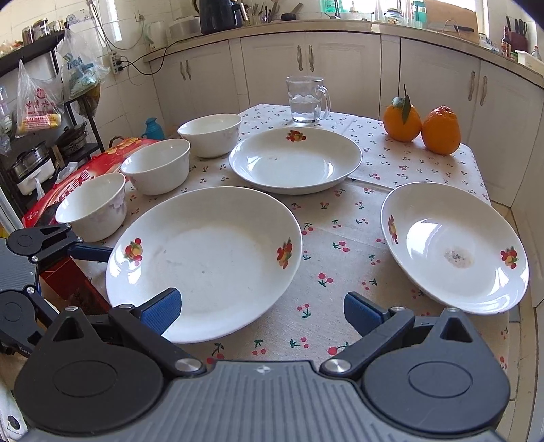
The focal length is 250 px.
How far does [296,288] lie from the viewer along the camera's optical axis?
21.3 centimetres

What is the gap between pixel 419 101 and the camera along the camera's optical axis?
34.26 inches

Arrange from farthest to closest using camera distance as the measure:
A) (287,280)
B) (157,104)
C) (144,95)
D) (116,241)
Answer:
(157,104)
(144,95)
(116,241)
(287,280)

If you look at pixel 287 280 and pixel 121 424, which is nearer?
pixel 121 424

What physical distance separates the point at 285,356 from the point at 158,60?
1.98m

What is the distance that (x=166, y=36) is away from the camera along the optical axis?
1.34m

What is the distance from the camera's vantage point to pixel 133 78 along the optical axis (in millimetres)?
1397

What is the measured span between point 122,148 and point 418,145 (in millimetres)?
733

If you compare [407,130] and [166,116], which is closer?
[407,130]

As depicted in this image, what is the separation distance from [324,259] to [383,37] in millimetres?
1124

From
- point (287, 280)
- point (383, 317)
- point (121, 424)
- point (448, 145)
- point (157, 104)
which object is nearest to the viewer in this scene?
point (121, 424)

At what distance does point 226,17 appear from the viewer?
1052 mm

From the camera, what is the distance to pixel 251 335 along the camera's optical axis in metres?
0.18

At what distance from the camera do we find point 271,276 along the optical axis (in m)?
0.21

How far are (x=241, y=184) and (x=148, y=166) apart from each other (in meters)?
0.16

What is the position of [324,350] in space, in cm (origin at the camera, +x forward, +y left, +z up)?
(16.8, -4.5, -8.5)

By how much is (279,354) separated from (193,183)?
0.28 metres

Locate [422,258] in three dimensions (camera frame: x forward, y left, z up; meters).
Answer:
(0.212, -0.155, -0.024)

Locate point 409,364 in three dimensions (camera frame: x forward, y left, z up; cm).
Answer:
(5.2, -3.8, -3.4)

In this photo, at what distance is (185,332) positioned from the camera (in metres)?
0.17

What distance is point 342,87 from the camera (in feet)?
3.40

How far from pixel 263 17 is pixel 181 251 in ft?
5.38

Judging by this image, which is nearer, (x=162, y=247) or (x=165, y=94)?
(x=162, y=247)
